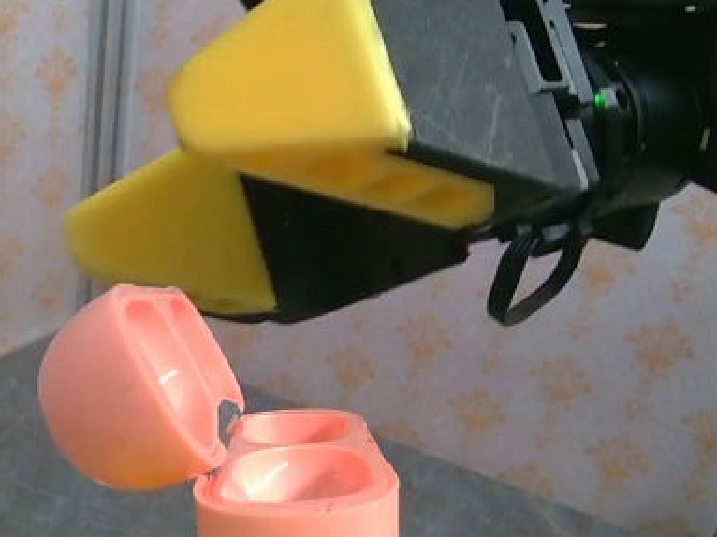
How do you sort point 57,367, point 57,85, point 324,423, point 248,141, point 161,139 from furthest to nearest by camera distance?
point 161,139 → point 57,85 → point 248,141 → point 324,423 → point 57,367

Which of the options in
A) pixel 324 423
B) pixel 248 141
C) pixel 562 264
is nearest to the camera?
pixel 324 423

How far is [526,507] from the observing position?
67.7cm

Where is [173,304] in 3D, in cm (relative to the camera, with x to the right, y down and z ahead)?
(-2.0, 0.4, 8.0)

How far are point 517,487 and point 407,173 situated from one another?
2.307 ft

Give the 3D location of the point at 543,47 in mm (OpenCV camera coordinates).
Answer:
(37, -45, 157)

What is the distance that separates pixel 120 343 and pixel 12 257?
78.2 cm

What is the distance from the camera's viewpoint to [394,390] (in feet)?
2.60

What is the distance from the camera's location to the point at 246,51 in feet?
0.40

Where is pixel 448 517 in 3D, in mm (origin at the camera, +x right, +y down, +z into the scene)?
(78, 218, 640)

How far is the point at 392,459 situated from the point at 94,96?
1.664 feet

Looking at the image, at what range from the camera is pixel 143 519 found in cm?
55.3

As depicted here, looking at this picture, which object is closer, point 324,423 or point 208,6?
point 324,423

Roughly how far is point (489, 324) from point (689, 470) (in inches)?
9.01

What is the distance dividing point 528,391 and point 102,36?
0.58 m

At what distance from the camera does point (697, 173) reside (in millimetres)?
255

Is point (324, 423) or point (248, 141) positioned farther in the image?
point (248, 141)

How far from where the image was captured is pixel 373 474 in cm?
7.3

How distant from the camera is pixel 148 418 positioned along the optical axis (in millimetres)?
65

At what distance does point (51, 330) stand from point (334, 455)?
2.826 ft

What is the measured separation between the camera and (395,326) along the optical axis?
2.546 ft

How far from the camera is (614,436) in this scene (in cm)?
72.2

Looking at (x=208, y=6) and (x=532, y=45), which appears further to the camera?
(x=208, y=6)
